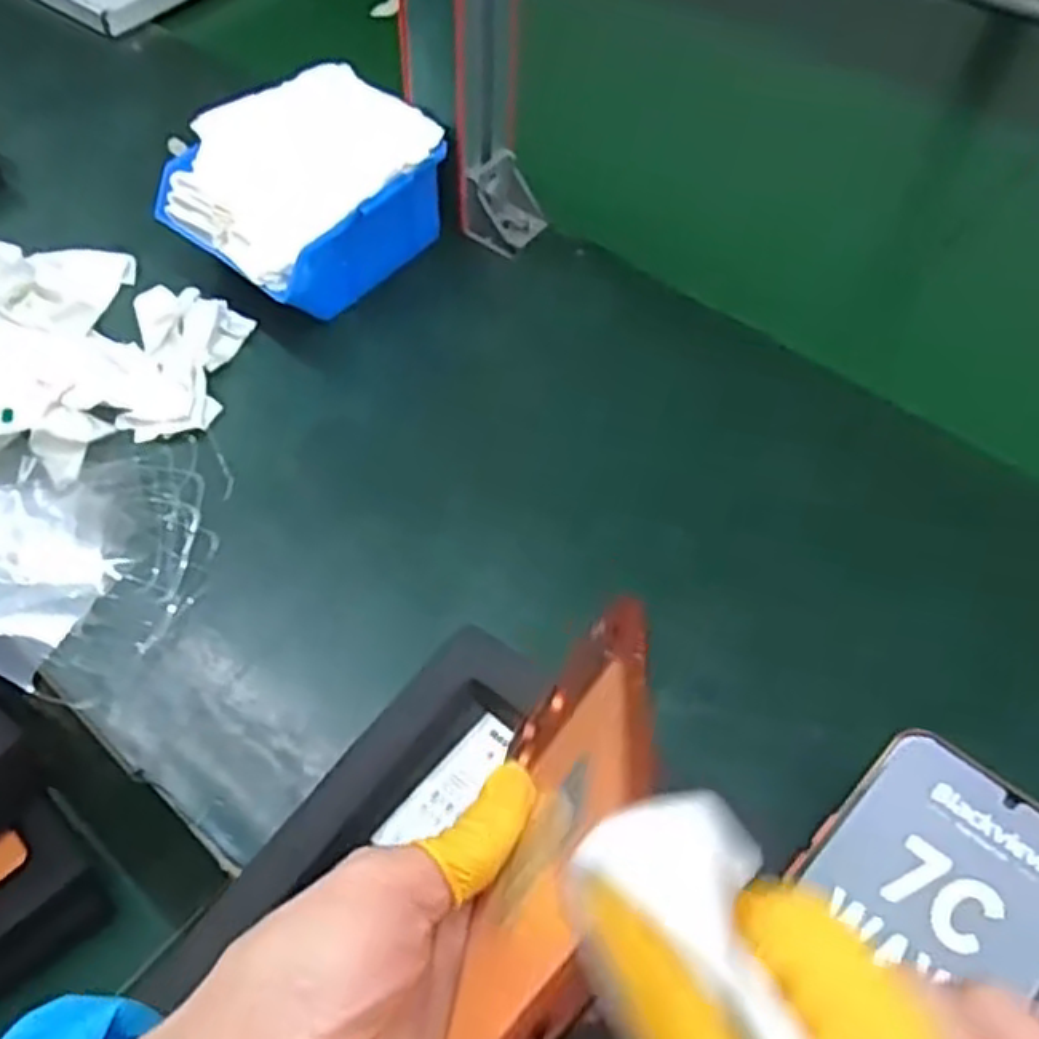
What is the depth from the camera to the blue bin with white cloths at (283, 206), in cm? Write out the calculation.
Opposite edges: (203, 111), (416, 257)
Actual size parallel to the image plane: about 15.3 cm
Size in pixels = sqrt((416 - 203)^2 + (257 - 111)^2) = 258 px
Focal length: about 970 px
Depth = focal length * actual size / size in pixels = 970 * 15.3 / 258 = 57.5 cm
